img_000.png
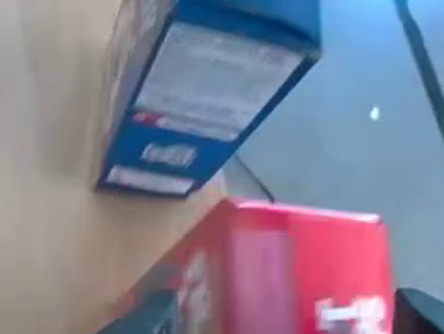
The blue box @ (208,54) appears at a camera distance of 15.2 centimetres.
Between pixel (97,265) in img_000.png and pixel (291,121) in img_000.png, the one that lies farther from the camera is pixel (291,121) in img_000.png.
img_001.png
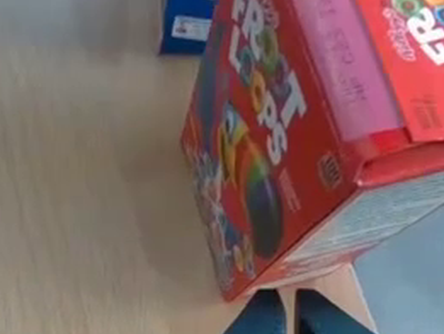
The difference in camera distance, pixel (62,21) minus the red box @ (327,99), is 13.5 centimetres.
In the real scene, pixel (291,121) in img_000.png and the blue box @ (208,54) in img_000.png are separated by 156.3 centimetres, point to point.
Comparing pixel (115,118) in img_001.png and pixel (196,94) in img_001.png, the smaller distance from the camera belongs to pixel (196,94) in img_001.png.
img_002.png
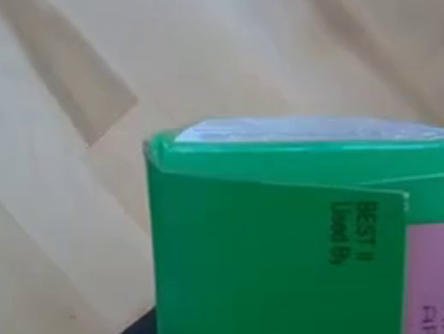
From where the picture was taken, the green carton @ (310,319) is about 6.3 centimetres away.
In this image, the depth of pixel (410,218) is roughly 6.0 centimetres.
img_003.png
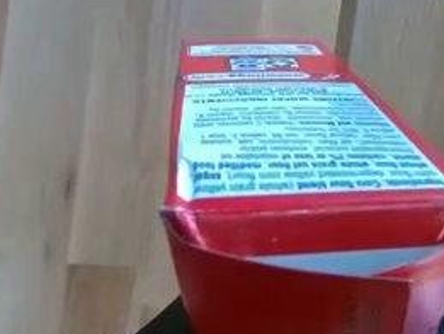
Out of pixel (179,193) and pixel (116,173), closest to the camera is pixel (179,193).
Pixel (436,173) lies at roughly 6.7 centimetres from the camera.
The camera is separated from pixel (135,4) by 31.2 centimetres.
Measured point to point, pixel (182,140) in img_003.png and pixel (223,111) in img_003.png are 1.2 centimetres apart.
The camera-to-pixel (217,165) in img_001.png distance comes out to 18.6 centimetres.
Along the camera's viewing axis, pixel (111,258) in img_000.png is 22.8 centimetres out.
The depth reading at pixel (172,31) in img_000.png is 14.7 centimetres.
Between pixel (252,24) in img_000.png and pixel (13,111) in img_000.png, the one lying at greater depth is pixel (13,111) in img_000.png.
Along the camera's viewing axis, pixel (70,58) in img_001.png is 23.8 centimetres out.
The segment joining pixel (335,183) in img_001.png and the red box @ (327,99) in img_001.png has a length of 1.7 centimetres.
